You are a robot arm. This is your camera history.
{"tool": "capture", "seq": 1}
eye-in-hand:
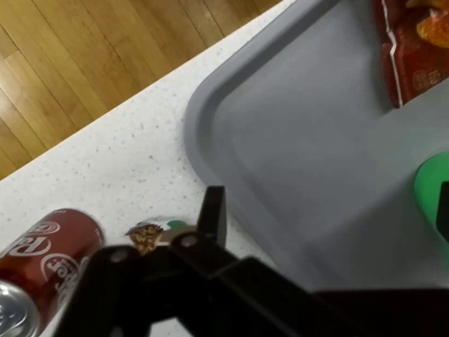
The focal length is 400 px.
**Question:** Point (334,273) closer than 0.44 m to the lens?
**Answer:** Yep

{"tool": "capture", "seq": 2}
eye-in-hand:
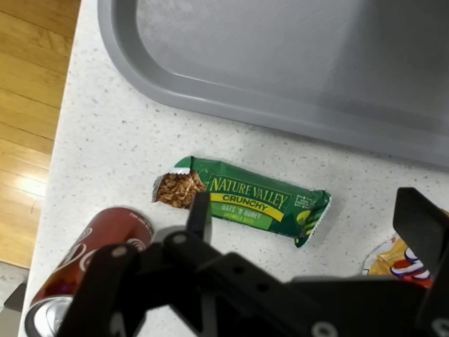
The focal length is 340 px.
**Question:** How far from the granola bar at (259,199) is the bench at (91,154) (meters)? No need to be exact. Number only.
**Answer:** 0.14

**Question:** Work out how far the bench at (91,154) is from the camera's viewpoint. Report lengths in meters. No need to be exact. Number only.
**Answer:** 0.28

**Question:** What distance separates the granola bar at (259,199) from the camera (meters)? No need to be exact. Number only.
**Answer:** 0.26

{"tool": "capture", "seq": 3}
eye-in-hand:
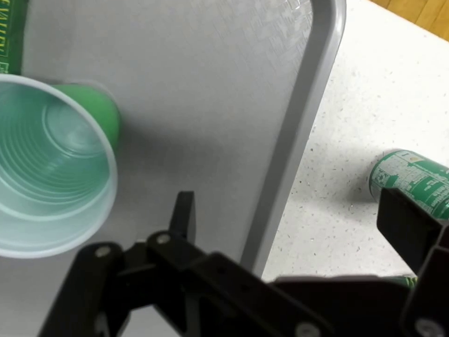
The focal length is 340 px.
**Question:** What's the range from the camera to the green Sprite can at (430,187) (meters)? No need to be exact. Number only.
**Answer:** 0.25

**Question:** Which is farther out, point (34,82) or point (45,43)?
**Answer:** point (45,43)

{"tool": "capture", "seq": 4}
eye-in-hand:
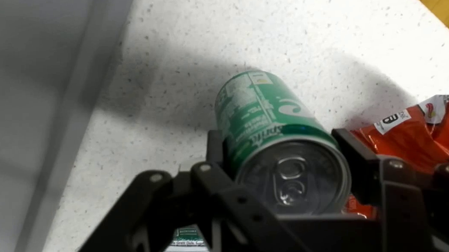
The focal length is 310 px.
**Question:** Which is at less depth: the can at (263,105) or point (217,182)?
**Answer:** point (217,182)

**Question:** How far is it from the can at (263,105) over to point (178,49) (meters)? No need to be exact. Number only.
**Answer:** 0.08

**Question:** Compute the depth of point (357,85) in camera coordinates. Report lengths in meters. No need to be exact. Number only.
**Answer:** 0.25

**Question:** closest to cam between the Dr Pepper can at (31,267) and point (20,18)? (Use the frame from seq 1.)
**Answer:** Dr Pepper can at (31,267)

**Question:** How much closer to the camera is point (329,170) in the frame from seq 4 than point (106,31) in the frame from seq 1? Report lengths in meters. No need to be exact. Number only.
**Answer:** 1.00

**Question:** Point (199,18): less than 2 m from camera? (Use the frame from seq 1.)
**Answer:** Yep

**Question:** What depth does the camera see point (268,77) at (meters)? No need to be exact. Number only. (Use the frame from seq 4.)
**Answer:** 0.20

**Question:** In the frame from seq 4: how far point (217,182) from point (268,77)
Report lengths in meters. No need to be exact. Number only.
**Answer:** 0.10

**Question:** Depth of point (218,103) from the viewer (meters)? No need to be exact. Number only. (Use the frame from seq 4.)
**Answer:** 0.20

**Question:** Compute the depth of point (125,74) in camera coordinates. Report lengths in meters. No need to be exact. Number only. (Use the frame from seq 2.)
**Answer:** 0.24

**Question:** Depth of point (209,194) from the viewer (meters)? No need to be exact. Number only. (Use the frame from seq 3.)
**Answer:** 0.31

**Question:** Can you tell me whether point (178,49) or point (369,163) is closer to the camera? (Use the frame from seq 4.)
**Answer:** point (369,163)

